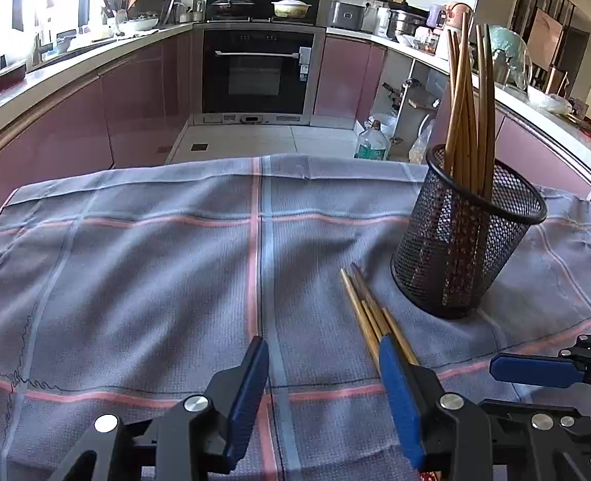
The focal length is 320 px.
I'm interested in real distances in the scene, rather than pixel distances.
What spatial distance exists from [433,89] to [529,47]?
247.6 cm

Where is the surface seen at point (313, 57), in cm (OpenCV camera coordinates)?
(10.2, -130.3, 196.8)

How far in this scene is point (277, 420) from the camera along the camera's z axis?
143mm

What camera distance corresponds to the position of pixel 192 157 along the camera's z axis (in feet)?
6.02

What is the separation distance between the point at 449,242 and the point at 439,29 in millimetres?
1901

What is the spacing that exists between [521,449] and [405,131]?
6.083ft

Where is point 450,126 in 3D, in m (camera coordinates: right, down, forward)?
(0.106, -0.082, 0.192)

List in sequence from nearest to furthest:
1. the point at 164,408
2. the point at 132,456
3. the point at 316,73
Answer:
1. the point at 132,456
2. the point at 164,408
3. the point at 316,73

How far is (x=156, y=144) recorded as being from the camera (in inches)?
56.15

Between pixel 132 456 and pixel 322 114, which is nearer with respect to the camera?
pixel 132 456

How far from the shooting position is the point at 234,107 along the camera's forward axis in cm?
219.1

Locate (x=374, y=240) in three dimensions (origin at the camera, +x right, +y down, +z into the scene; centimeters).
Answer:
(6.4, 0.0, 25.3)

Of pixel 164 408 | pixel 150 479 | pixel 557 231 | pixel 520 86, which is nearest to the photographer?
pixel 150 479

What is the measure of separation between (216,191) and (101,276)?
5.06 inches

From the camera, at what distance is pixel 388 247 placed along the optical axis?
251mm

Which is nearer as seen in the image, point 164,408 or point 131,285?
point 164,408

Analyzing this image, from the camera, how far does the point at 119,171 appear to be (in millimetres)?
295

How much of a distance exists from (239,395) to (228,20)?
2.35 m

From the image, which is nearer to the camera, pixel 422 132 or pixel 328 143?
pixel 422 132

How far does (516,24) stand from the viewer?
210.7 cm

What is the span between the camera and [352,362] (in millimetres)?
173

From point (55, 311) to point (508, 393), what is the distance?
0.32 metres

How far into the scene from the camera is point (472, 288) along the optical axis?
0.19 m
